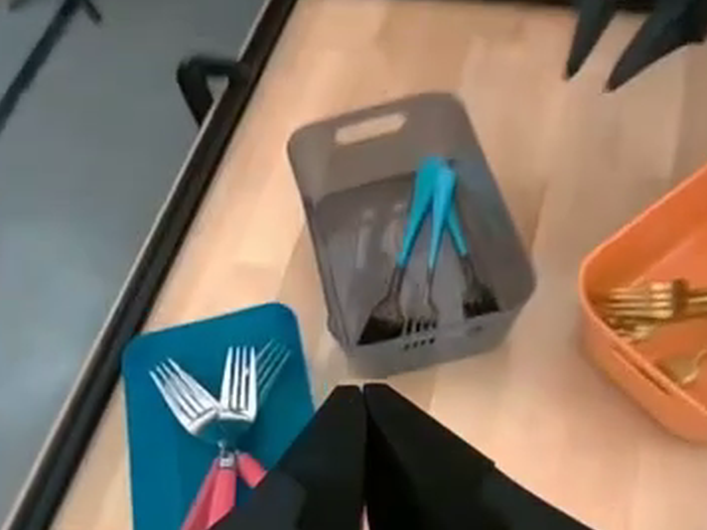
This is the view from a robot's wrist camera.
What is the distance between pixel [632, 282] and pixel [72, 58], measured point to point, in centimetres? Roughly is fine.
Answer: 203 cm or so.
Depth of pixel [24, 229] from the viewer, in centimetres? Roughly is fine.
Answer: About 170 cm.
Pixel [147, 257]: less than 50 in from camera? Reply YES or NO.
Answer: YES
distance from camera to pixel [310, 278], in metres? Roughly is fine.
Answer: The camera is 0.53 m from pixel [310, 278].
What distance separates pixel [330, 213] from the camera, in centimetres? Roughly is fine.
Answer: Approximately 56 cm.
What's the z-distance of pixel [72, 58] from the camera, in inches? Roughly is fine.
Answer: About 80 in from the camera.
